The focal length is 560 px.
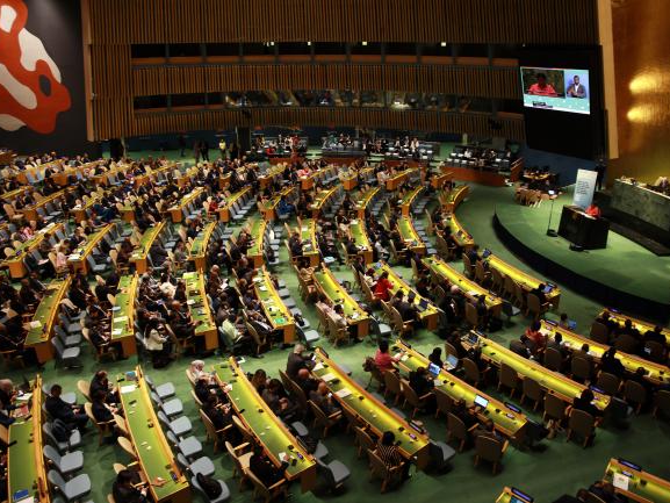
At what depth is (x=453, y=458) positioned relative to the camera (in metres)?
9.55

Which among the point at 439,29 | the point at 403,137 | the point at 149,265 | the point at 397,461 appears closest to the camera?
the point at 397,461

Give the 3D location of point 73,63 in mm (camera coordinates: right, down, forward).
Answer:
(-13327, -9606, 28752)

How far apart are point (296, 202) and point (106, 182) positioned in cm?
876

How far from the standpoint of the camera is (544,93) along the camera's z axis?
2094 centimetres

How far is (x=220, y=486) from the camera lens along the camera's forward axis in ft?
27.8

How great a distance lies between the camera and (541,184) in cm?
2526

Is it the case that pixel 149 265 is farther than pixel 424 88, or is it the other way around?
pixel 424 88

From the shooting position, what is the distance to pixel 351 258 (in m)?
17.5

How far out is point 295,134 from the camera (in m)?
37.3

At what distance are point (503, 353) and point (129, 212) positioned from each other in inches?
598

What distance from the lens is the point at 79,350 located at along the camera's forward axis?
1259cm

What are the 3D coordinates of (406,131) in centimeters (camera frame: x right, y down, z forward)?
(481, -798, 3698)

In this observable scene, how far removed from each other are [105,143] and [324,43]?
49.3 feet

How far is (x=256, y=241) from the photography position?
1806 cm

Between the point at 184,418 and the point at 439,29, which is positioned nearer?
the point at 184,418

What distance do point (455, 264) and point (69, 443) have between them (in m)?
12.6

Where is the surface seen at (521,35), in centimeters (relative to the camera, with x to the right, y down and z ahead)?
(869, -1003, 2561)

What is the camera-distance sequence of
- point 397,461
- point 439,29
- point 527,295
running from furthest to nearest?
point 439,29 > point 527,295 > point 397,461

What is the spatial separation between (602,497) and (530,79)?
17.6m

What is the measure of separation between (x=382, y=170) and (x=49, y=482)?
819 inches

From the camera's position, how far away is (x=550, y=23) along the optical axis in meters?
24.2

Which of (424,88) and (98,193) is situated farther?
(424,88)
